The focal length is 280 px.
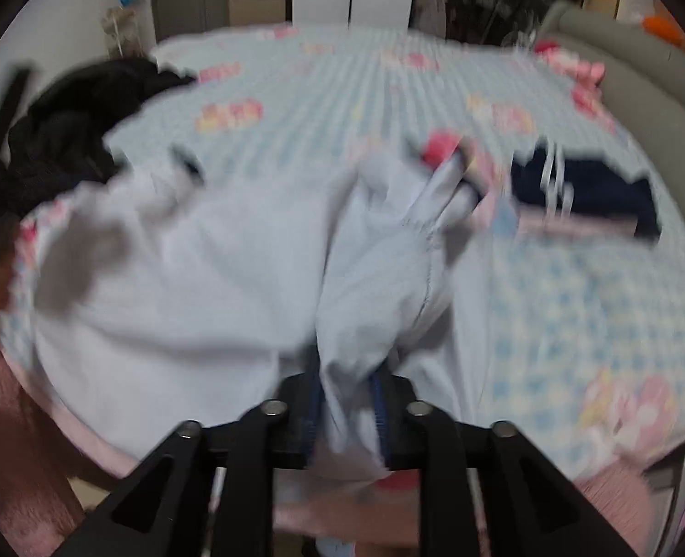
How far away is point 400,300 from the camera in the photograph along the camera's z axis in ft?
0.412

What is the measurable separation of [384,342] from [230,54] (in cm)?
98.1

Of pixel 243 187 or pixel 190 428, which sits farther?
pixel 243 187

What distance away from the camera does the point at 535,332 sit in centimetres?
17.1

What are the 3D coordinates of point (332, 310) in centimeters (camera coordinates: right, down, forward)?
(-0.4, 1.4, 12.3)

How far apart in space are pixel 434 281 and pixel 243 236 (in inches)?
5.03

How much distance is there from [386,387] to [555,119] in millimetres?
622

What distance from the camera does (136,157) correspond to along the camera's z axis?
29.2 cm

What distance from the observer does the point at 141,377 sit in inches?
5.40

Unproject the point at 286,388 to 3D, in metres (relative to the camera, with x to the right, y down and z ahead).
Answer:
(-0.019, 0.037, 0.087)

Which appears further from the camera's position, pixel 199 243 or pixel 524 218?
pixel 524 218

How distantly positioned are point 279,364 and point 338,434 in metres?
0.057

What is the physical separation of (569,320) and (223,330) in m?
0.254

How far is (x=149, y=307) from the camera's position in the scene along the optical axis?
0.520 feet

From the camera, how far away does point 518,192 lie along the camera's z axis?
0.808ft

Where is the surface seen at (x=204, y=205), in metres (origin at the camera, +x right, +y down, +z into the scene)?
(-0.115, -0.061, 0.210)

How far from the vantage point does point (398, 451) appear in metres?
0.062

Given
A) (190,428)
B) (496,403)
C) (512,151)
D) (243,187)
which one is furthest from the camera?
(512,151)

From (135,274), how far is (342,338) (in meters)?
0.176

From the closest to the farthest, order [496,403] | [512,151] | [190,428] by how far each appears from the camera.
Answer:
[190,428]
[496,403]
[512,151]

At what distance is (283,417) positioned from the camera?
0.071m

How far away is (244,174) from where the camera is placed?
10.19 inches

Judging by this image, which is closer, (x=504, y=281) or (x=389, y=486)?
(x=389, y=486)
